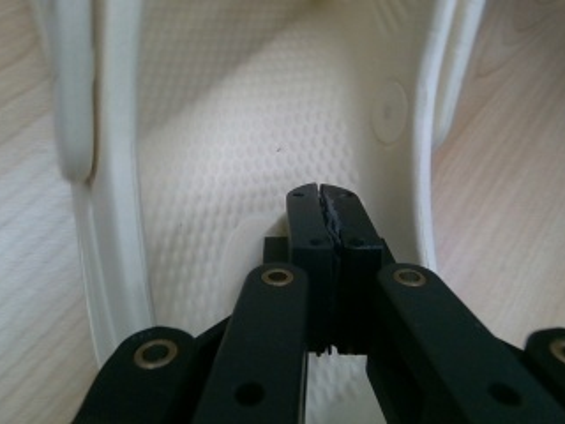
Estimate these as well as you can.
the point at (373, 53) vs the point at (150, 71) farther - the point at (373, 53)
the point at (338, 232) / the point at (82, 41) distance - 3.4 in
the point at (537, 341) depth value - 2.4 in
